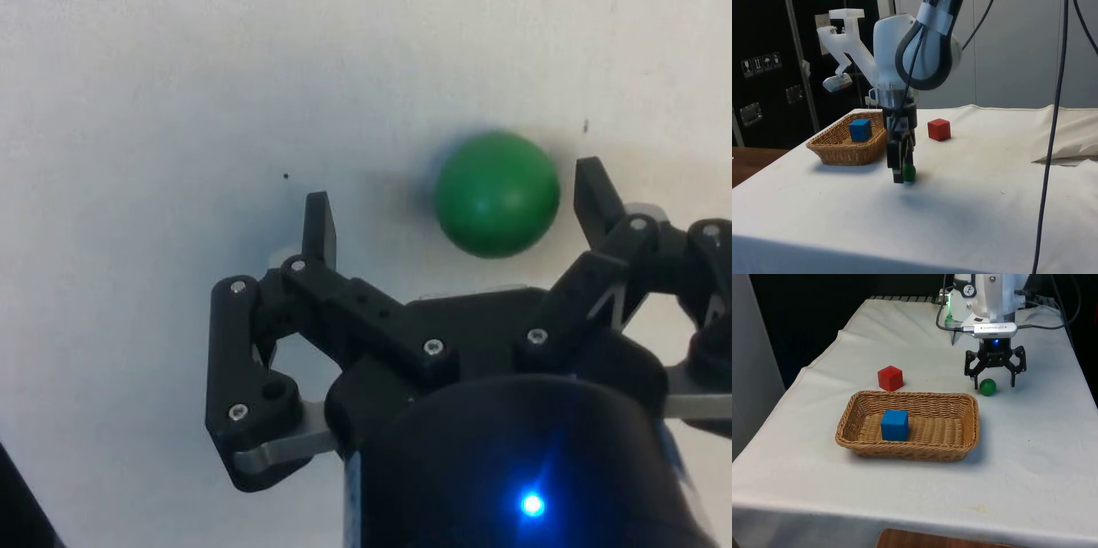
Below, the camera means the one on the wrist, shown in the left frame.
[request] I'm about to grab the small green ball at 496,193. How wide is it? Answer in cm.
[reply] approximately 4.4 cm
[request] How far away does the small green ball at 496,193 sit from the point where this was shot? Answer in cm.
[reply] approximately 23.0 cm
